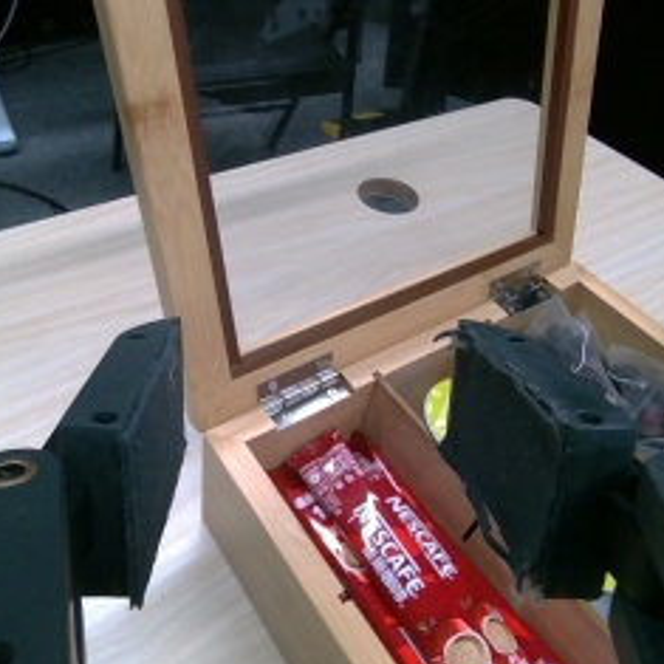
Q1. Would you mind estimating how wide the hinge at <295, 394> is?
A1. ~19 mm

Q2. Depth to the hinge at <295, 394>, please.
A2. ~256 mm

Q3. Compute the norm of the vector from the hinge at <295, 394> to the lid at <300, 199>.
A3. ~79 mm

